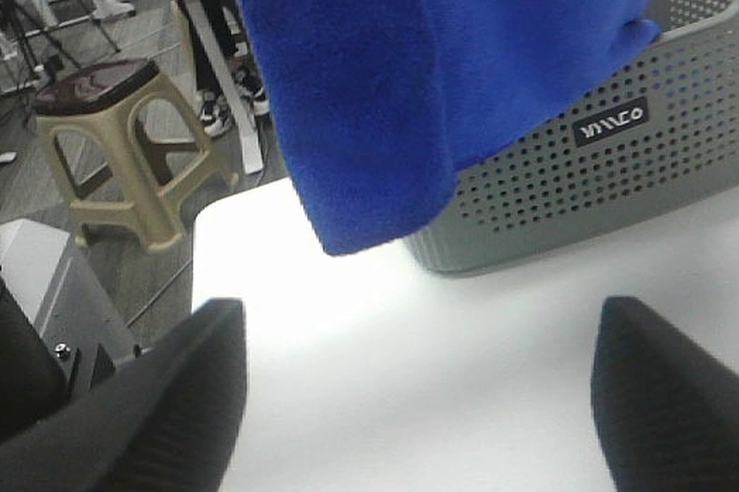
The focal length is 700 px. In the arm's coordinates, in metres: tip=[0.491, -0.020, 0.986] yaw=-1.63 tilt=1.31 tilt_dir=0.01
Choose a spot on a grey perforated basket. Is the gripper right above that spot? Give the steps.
Grey perforated basket: pixel (645, 133)
Where the gripper would land: below the picture
Offset right in the picture ≈ 0.123 m
Offset up in the picture ≈ 0.335 m
Picture right, in the arm's axes = (cos(yaw), sin(yaw)) = (cos(-1.63), sin(-1.63)) = (-0.059, -0.998)
Picture up, in the arm's axes = (-sin(yaw), cos(yaw)) = (0.998, -0.059)
Move = offset right · picture right + offset up · picture up = 0.123 · (-0.059, -0.998) + 0.335 · (0.998, -0.059) = (0.327, -0.143) m
Target = tip + move = (0.491, -0.020) + (0.327, -0.143) = (0.818, -0.163) m
Length of the move = √(0.327² + (-0.143)²) = 0.357 m
Lined up (within 0.02 m)? 0.357 ≥ 0.02, so no
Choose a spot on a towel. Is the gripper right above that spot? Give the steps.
Towel: pixel (419, 34)
Where the gripper would land: below the picture
Offset right in the picture ≈ 0.002 m
Offset up in the picture ≈ 0.114 m
Picture right, in the arm's axes = (cos(yaw), sin(yaw)) = (cos(-1.63), sin(-1.63)) = (-0.059, -0.998)
Picture up, in the arm's axes = (-sin(yaw), cos(yaw)) = (0.998, -0.059)
Move = offset right · picture right + offset up · picture up = 0.002 · (-0.059, -0.998) + 0.114 · (0.998, -0.059) = (0.114, -0.009) m
Target = tip + move = (0.491, -0.020) + (0.114, -0.009) = (0.605, -0.029) m
Length of the move = √(0.114² + (-0.009)²) = 0.114 m
Lined up (within 0.02 m)? 0.114 ≥ 0.02, so no
